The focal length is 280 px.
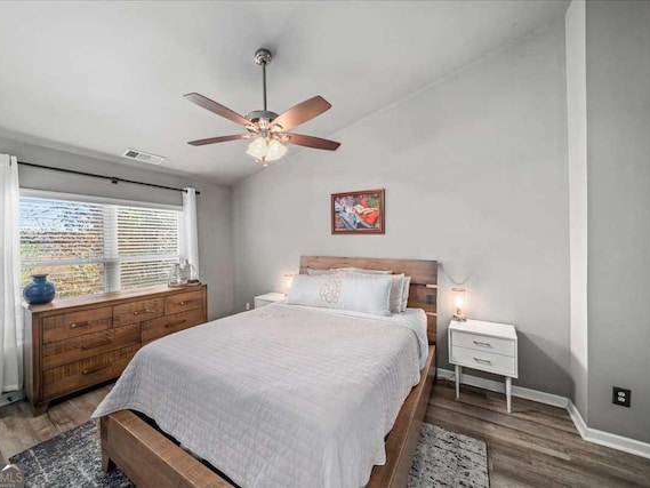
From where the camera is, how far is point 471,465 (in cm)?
177

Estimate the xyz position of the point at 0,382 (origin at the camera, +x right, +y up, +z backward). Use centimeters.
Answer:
(-264, -112, -220)

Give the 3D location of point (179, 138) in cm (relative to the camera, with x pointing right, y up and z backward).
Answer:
(-152, 110, -290)

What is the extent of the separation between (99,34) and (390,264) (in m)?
2.95

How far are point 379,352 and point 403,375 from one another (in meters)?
0.22

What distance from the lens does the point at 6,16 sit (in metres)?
1.49

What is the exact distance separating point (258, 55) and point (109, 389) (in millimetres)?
3254

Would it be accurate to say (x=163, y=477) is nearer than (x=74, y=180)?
Yes

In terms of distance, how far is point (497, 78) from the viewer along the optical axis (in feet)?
8.71

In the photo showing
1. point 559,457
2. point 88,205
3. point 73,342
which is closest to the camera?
point 559,457

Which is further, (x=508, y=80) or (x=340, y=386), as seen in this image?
(x=508, y=80)

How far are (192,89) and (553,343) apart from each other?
12.1ft

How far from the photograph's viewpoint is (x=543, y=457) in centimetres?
186

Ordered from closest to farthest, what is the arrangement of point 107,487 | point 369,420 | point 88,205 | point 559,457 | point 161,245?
point 369,420
point 107,487
point 559,457
point 88,205
point 161,245

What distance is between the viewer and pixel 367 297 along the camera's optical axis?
2602 millimetres

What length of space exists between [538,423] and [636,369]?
29.3 inches

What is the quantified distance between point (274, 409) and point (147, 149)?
118 inches

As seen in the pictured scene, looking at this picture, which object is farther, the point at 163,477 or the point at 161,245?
the point at 161,245

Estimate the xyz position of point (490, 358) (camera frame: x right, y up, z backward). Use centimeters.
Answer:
(135, -94, -236)

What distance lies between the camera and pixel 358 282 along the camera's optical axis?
2713mm

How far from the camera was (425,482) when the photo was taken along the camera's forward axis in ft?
5.38

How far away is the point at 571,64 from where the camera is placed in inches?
89.6

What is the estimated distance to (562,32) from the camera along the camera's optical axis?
7.85 feet
